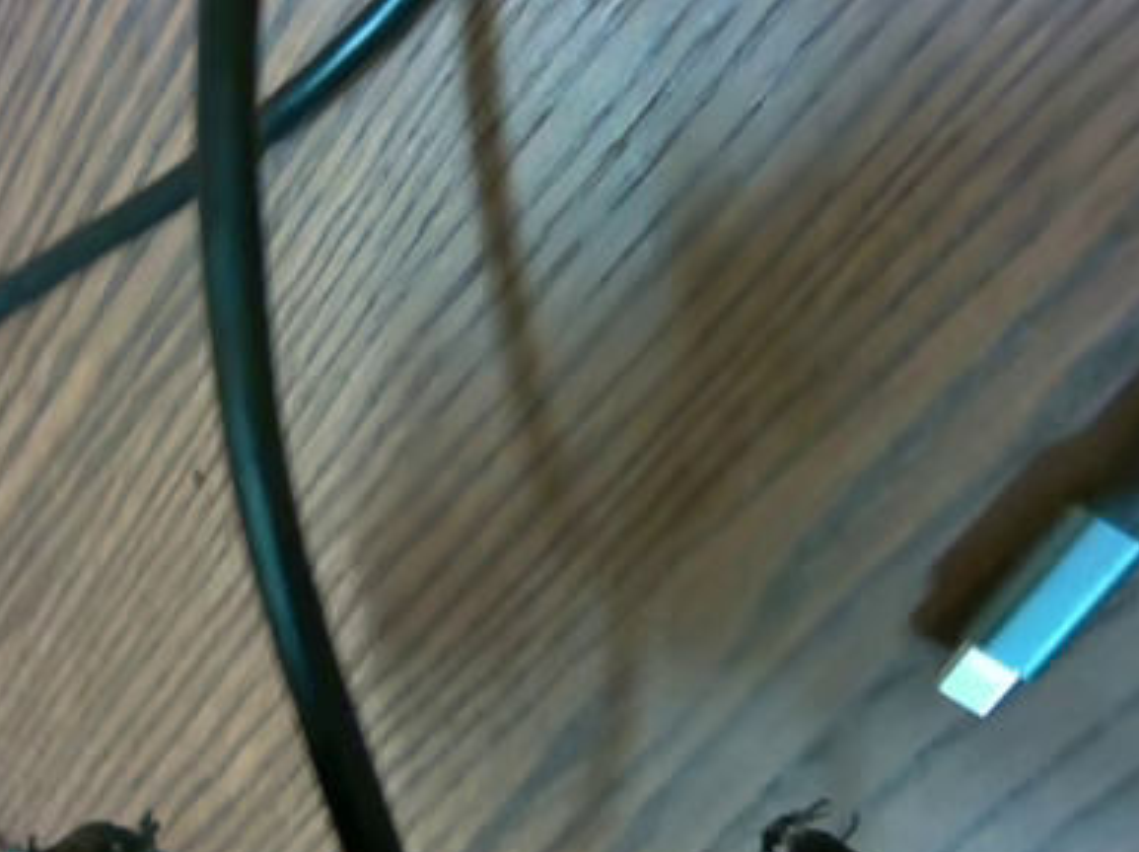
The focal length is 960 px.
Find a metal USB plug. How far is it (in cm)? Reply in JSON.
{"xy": [1096, 545], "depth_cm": 10.7}
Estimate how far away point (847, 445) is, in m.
0.120
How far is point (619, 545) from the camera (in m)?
0.133
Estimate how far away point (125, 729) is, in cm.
17.3
